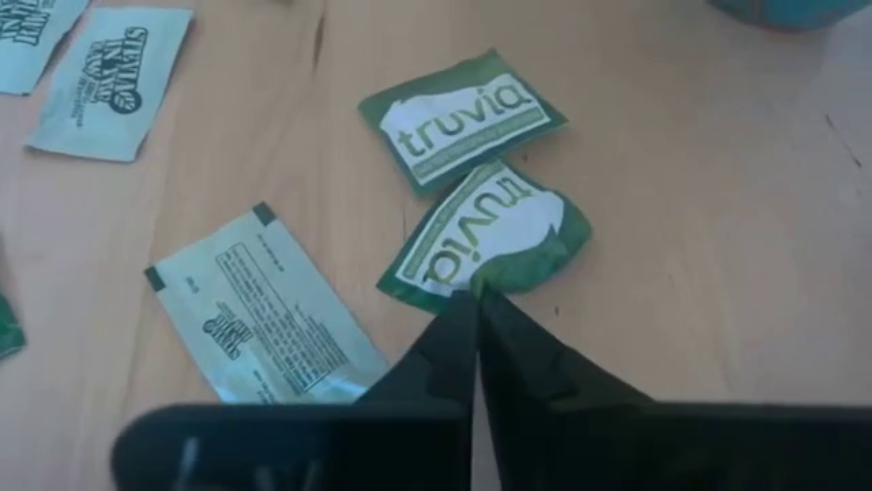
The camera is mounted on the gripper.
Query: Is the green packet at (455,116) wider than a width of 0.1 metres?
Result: No.
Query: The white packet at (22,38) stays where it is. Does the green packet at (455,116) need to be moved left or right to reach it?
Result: Left.
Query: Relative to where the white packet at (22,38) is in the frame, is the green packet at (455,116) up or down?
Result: Down.
